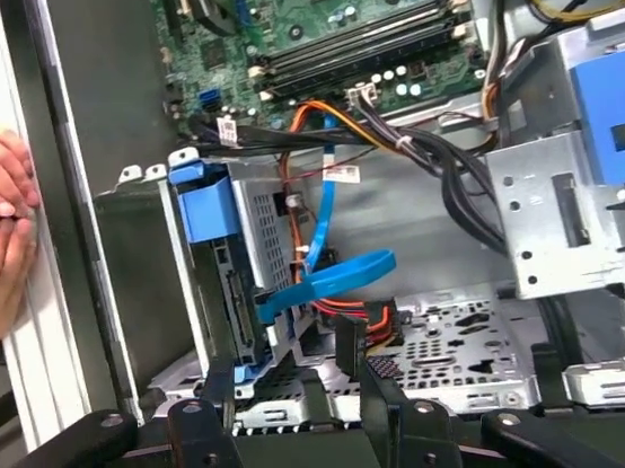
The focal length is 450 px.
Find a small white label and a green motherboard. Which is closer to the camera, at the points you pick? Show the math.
Small white label: at (226, 124), depth ~ 29.3 cm
Green motherboard: at (274, 17), depth ~ 35.4 cm
Depths: 29.3 < 35.4
Closer to the camera: small white label
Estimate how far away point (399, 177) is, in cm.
34.8
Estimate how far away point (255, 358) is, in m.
0.228
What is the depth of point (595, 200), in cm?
16.8
